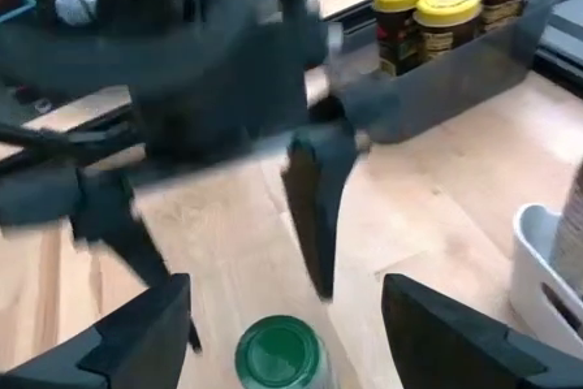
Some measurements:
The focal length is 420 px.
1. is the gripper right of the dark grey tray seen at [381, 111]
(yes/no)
no
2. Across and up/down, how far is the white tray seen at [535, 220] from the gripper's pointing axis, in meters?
The gripper should go 0.163 meters right and 0.036 meters down.
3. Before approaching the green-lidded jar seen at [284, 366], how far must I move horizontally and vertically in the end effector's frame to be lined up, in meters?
Move 0.007 meters right and 0.086 meters down.
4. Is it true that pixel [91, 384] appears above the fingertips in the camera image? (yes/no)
No.
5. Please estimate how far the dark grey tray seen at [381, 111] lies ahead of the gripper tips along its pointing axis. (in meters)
0.102 meters or so.
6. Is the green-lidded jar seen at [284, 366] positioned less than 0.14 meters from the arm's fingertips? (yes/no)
yes
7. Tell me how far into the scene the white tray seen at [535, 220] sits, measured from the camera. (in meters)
I'd estimate 0.252 meters.
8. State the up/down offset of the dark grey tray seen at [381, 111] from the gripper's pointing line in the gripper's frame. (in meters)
Estimate: 0.032 meters up.
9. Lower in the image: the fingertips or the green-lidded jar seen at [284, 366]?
In the image, the green-lidded jar seen at [284, 366] appears lower than the fingertips.
